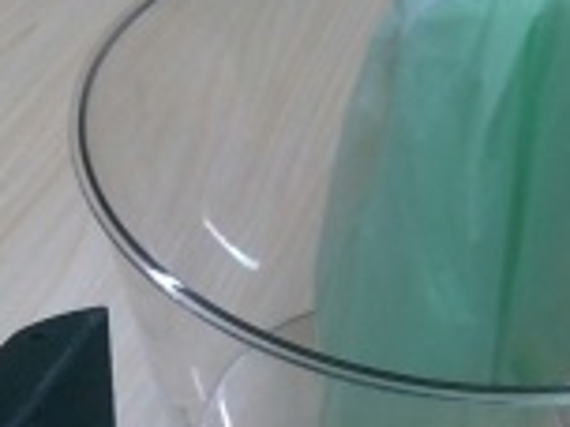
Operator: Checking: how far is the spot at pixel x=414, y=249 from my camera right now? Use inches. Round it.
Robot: Looks like 7 inches.
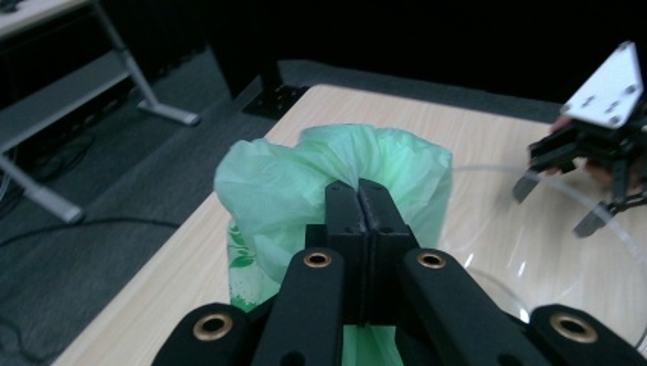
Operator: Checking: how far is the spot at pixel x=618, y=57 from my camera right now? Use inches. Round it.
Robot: Looks like 13 inches.
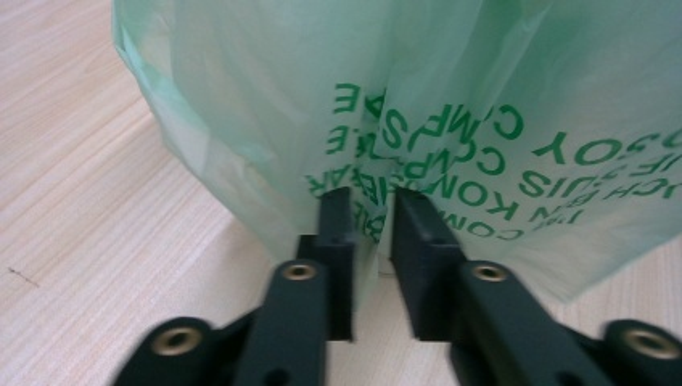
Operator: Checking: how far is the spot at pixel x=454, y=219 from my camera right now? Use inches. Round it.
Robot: Looks like 4 inches.
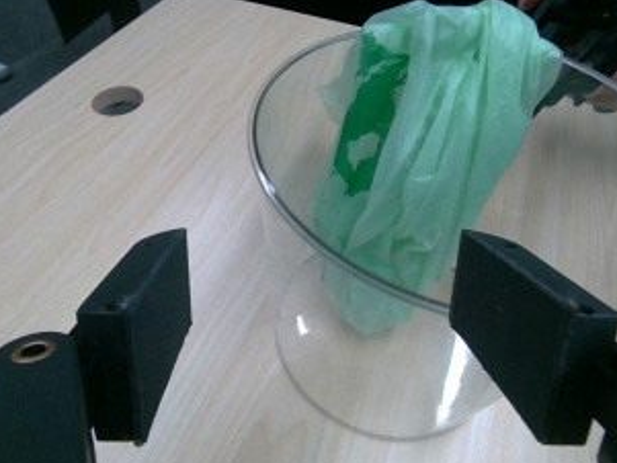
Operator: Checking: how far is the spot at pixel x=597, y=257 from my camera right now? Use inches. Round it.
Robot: Looks like 8 inches.
